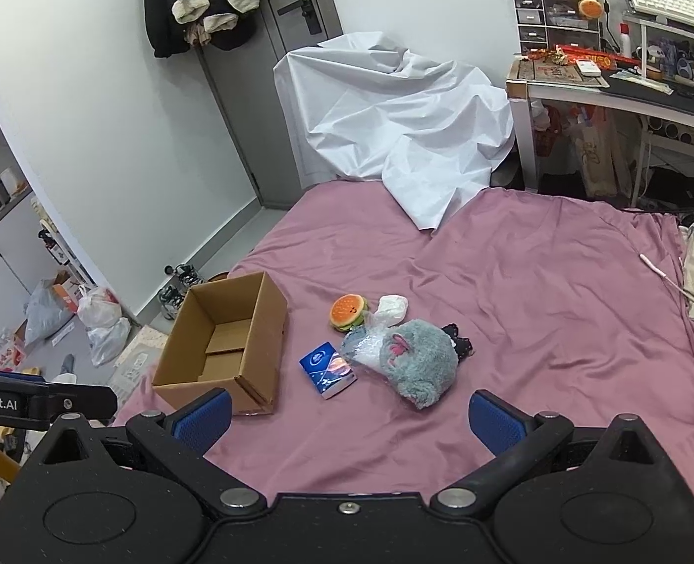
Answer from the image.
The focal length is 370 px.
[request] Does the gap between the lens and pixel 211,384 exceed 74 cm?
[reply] no
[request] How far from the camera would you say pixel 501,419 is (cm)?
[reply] approx. 9.9 cm
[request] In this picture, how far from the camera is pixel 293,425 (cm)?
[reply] approx. 45.2 cm
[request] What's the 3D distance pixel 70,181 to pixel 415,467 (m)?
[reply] approx. 1.498 m
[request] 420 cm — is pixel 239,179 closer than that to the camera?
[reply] yes
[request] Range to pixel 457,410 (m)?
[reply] approx. 0.387 m
